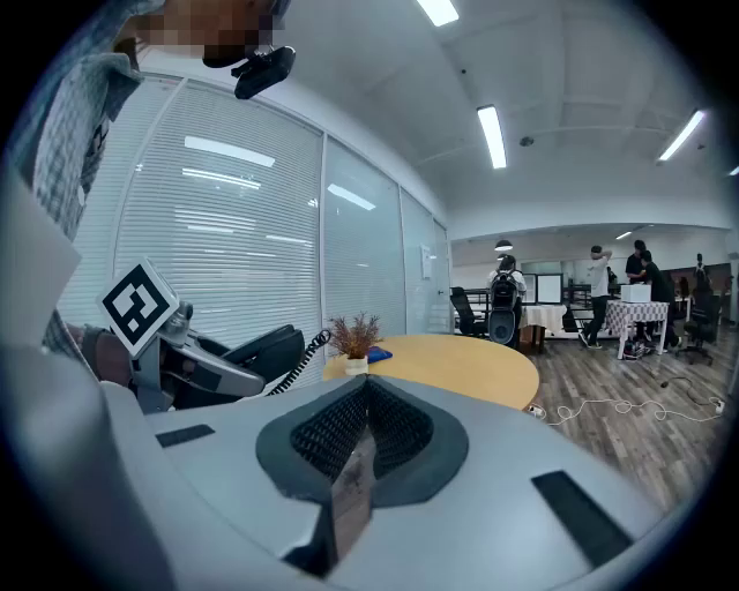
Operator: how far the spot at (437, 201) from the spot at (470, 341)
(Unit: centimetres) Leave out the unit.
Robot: 285
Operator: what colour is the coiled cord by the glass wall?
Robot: The coiled cord is black.
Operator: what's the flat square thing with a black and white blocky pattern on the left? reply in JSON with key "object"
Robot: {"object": "fiducial marker"}
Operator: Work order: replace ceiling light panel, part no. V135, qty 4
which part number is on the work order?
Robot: V135
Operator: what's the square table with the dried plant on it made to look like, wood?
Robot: The table with the dried plant has a rounded edge, not a square shape, and its top is a light wood-like tan.
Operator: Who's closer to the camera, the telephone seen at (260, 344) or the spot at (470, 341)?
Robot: telephone seen at (260, 344)
